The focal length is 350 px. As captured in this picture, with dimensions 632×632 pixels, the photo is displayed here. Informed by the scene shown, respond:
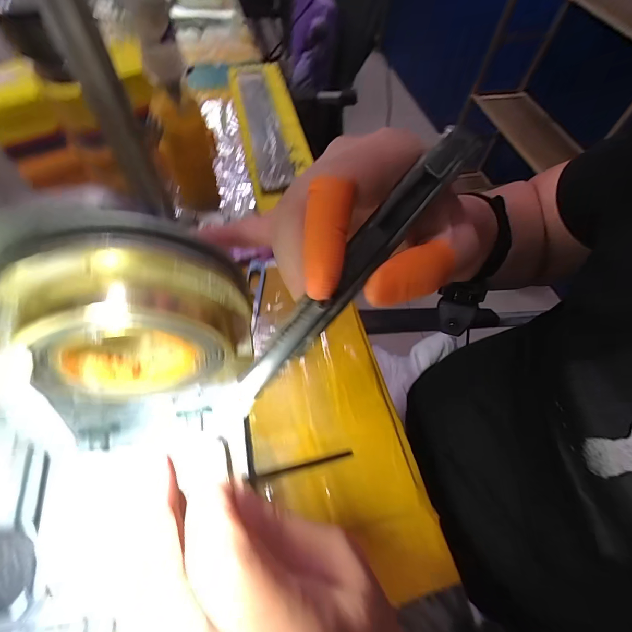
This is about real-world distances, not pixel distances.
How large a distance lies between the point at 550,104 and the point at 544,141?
184 millimetres

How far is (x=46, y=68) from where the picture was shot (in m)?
0.289

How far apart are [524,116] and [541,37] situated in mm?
275

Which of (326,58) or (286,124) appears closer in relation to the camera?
(286,124)

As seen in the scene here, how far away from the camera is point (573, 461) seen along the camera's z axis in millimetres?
266

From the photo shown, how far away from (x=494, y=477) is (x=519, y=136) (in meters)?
1.556

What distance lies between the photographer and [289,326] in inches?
5.95

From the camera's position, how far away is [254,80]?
533mm

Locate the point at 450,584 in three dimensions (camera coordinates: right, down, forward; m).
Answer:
(0.098, 0.196, 0.253)

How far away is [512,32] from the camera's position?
3.744 feet

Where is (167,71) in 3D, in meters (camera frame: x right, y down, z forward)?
(-0.143, -0.235, 0.334)

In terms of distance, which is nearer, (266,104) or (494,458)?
(494,458)

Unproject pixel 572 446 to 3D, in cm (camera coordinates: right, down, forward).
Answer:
(19.9, 10.1, 26.8)

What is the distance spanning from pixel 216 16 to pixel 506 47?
1.000m

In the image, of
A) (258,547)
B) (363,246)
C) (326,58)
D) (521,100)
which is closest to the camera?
(258,547)

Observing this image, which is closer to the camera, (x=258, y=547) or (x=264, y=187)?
(x=258, y=547)

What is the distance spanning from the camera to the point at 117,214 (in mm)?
146

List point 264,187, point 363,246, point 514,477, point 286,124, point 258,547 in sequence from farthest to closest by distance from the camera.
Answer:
point 286,124 > point 264,187 > point 514,477 > point 363,246 > point 258,547

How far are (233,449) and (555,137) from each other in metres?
1.792

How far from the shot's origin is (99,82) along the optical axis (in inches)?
9.84

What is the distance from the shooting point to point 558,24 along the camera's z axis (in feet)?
3.849

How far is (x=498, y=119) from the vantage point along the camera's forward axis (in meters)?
1.397

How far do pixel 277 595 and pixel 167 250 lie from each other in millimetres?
135
